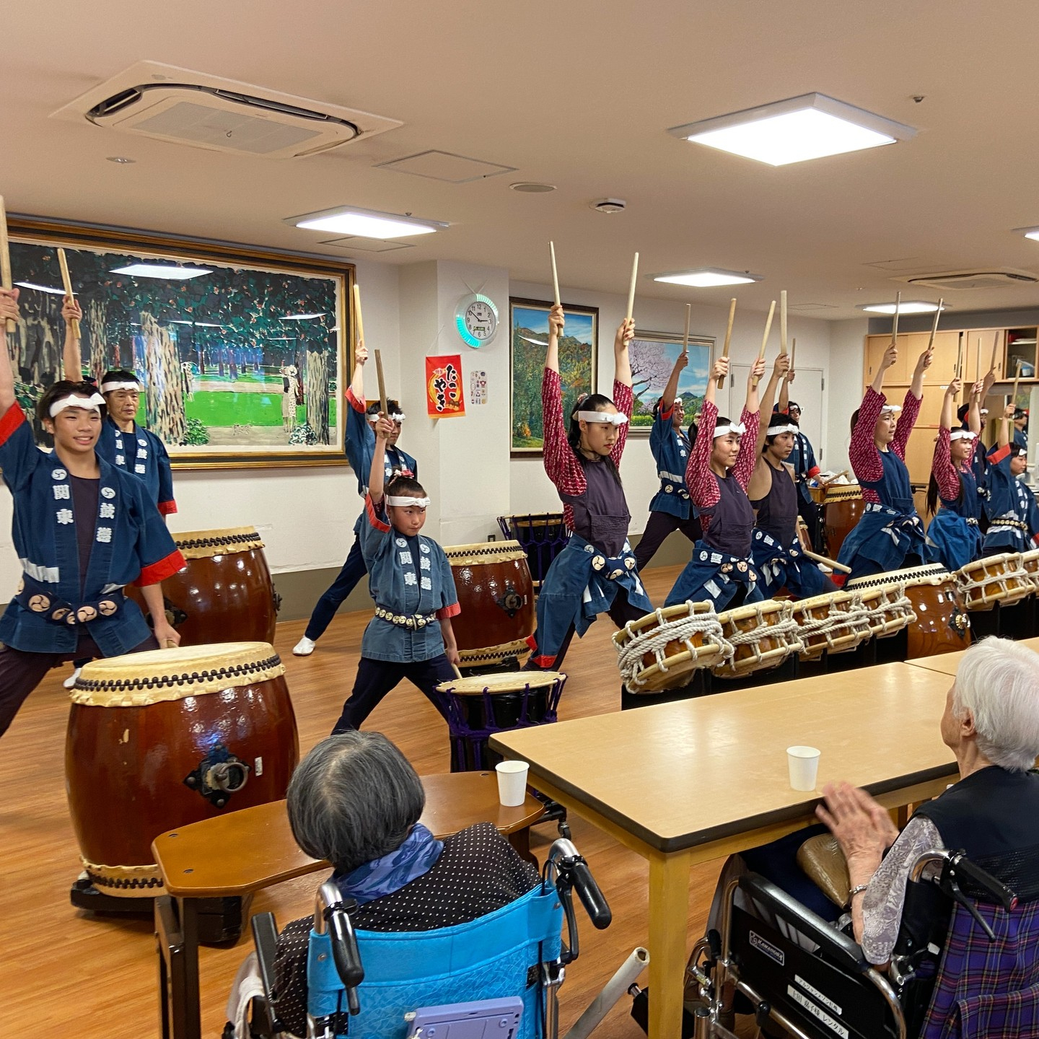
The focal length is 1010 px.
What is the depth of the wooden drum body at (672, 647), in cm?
279.1
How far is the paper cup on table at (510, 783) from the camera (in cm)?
196.7
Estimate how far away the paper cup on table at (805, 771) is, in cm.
180.3
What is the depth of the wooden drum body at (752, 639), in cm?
294.1
